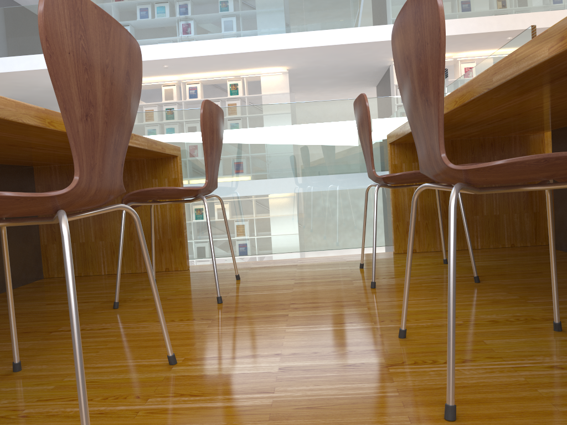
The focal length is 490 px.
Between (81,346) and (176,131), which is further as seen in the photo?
(176,131)

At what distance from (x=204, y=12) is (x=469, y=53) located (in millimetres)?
4301

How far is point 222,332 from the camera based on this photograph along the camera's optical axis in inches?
51.8

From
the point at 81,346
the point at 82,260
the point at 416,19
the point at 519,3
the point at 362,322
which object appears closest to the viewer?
the point at 81,346

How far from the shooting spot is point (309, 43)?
7007 millimetres

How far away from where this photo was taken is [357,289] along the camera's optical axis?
1726 mm

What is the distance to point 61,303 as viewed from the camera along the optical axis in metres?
1.82

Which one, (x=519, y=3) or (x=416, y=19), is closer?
(x=416, y=19)

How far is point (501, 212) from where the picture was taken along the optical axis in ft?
8.03

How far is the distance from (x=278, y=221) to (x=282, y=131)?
0.46 metres

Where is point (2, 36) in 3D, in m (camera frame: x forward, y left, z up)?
(7.37, 4.22, 2.65)

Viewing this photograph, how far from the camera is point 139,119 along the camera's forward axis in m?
2.48

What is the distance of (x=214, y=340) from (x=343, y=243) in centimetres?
139

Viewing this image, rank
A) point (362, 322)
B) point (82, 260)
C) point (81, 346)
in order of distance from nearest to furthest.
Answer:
point (81, 346) < point (362, 322) < point (82, 260)

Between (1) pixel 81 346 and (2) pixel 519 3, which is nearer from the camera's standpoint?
(1) pixel 81 346

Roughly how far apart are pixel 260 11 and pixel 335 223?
5.51m

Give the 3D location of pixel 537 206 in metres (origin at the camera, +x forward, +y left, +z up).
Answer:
(2.43, -1.26, 0.03)

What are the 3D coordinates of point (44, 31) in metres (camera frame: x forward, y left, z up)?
(0.67, 0.33, 0.25)

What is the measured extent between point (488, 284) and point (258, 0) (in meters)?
6.46

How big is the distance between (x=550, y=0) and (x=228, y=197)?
6.61 m

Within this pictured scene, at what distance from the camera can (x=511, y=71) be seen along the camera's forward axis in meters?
0.94

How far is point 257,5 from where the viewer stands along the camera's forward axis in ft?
23.4

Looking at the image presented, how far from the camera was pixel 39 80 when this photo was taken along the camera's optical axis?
7.92 m
